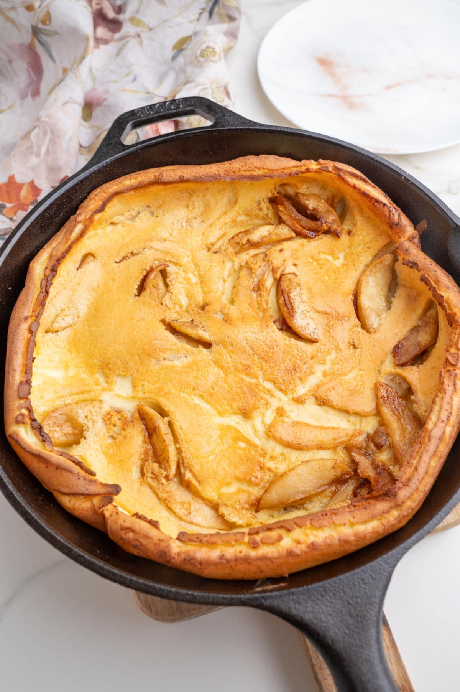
I want to know how far the caramelized apple slice at x=308, y=434 is from the camera.
Looks like 561 millimetres.
Find which of the baked apple slice at x=303, y=482 and the pan's helper handle at x=160, y=116 lies farther from the camera.
The pan's helper handle is further away.
What is the distance between the camera and pixel x=242, y=520?
Roughly 541 millimetres from the viewpoint.
Which one is deeper in the image, pixel x=308, y=85 or pixel x=421, y=577?
Farther: pixel x=308, y=85
Checking: how far is pixel x=124, y=252 from my camera right now?
Roughly 620 millimetres from the viewpoint.
